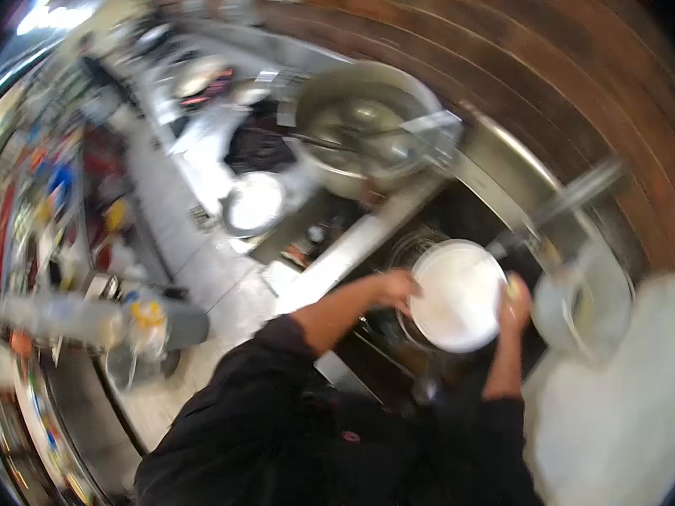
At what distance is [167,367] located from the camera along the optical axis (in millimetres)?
1481

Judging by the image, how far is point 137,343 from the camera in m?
1.038

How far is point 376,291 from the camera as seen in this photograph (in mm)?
480

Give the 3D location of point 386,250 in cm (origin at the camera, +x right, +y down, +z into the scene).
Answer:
(15.3, -0.8, 81.2)

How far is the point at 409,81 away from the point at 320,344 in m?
0.611

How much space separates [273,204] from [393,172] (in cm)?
36.8

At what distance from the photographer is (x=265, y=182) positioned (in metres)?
0.705

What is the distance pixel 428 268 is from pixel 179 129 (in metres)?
1.173

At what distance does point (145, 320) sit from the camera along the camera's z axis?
3.436 ft

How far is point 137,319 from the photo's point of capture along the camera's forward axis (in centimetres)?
105.1

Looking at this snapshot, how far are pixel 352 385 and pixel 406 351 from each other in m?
0.328

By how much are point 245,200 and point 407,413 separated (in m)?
0.899

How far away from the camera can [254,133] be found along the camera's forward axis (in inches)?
32.41

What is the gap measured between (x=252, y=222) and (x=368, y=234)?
13.46 inches

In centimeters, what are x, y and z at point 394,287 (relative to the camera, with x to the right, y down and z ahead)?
(11.1, 6.6, 49.1)

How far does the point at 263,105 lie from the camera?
83.9cm

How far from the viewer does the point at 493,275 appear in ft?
1.568

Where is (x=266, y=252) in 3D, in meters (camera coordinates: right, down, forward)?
(-0.243, -0.004, 0.865)
